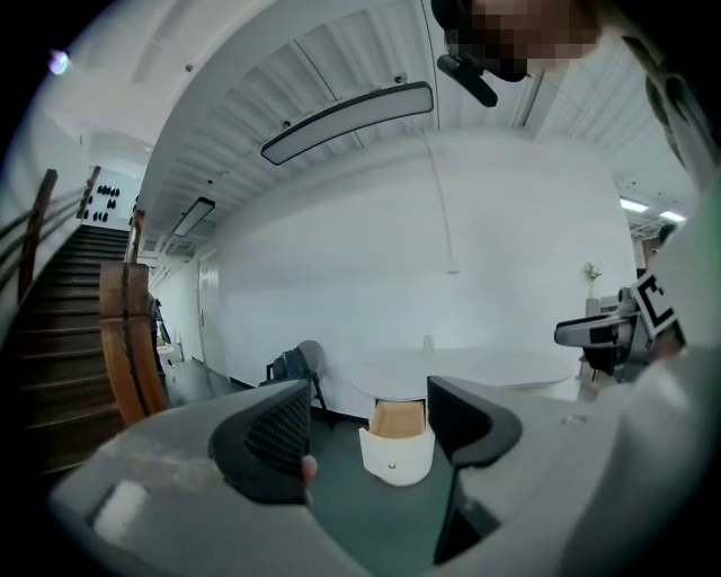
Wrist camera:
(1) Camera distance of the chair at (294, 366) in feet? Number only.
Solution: 4.4
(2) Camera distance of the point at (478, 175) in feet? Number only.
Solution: 3.3
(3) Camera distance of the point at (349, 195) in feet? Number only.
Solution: 4.5
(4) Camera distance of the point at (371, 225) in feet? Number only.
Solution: 4.3
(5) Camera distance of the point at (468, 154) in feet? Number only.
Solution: 3.4
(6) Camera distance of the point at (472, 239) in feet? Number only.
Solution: 3.4
